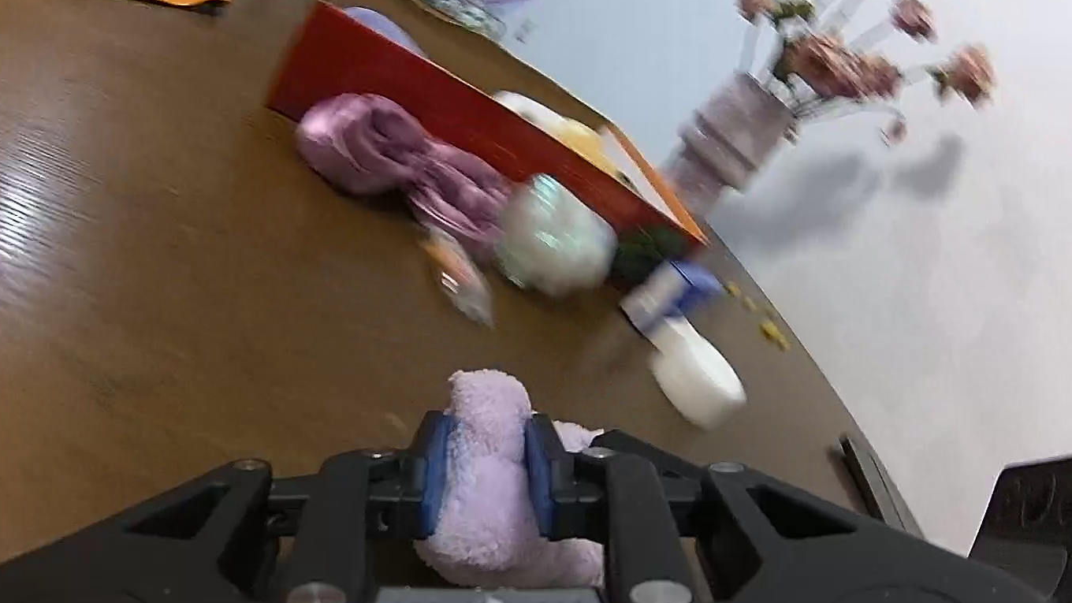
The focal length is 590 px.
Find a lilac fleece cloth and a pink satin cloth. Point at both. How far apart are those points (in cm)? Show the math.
Lilac fleece cloth: at (486, 541), depth ≈ 11.8 cm
Pink satin cloth: at (364, 142), depth ≈ 28.0 cm
Gap in the image plane ≈ 13.9 cm
Depth gap = 28.0 - 11.8 = 16.2 cm
Straight-line distance = sqrt(gap in the image plane^2 + depth gap^2) = sqrt(13.9^2 + 16.2^2) = 21.3 cm
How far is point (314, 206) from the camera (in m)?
0.274
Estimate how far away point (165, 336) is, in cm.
16.6
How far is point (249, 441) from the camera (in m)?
0.161
